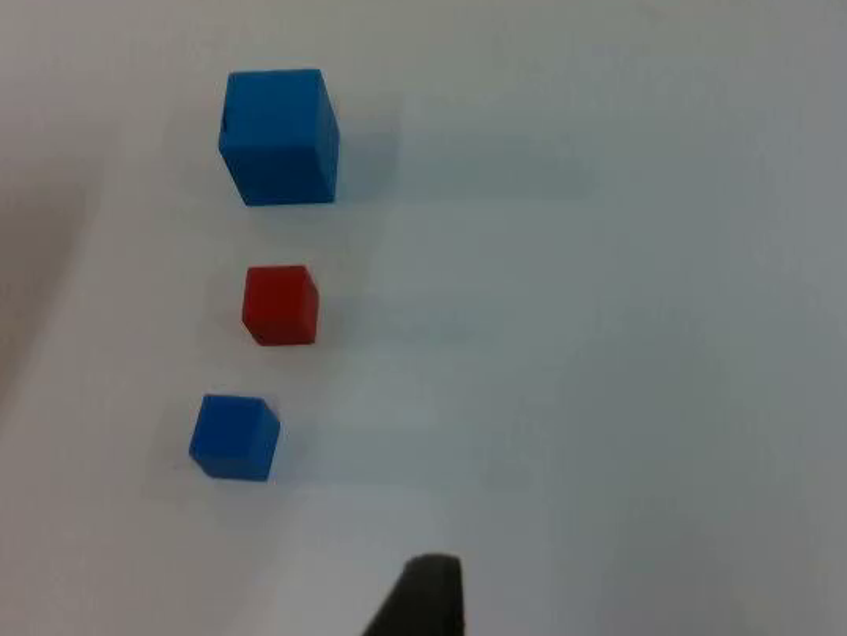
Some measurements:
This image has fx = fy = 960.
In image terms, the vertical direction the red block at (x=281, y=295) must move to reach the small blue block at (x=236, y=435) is down.
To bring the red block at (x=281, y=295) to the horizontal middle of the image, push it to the right.
